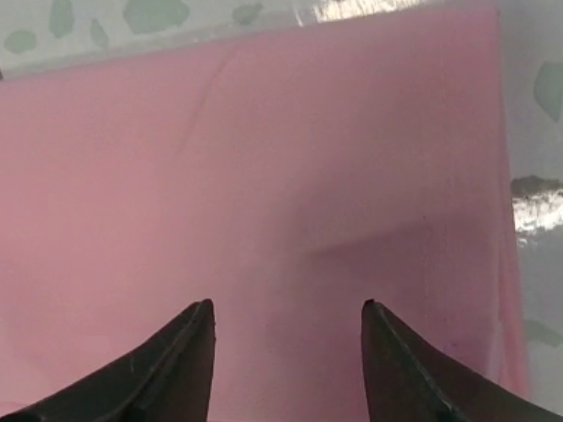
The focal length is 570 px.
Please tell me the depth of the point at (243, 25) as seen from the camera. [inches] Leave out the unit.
6
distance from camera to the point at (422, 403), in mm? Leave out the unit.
81
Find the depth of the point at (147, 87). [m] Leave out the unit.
0.17
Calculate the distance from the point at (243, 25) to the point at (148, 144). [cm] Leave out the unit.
4
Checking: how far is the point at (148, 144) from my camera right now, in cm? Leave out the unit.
17
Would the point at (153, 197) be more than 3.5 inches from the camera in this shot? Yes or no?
Yes.
